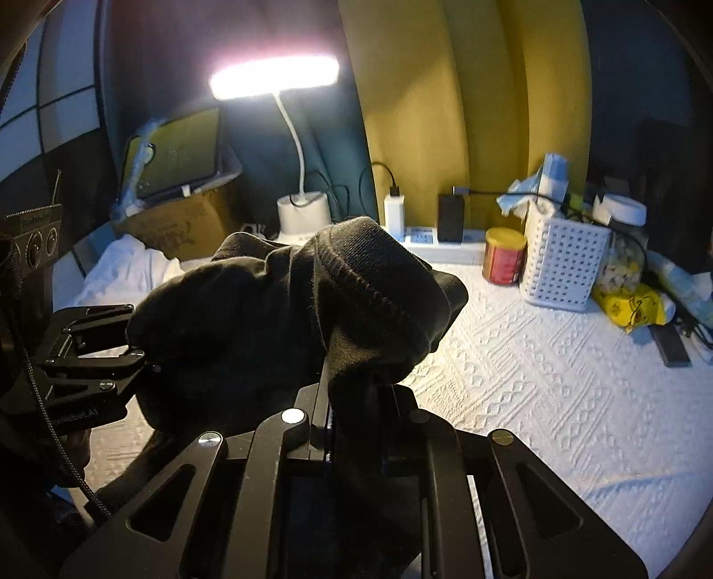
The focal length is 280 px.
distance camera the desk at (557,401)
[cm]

It's 18cm away.

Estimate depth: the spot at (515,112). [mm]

The camera is 277mm from the spot at (515,112).

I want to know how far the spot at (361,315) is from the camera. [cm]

Maybe 9cm.

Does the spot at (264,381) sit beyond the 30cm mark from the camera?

No.

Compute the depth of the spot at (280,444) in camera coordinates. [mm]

The camera is 65mm from the spot at (280,444).

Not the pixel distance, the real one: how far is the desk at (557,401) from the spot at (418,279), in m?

It's about 0.21m.

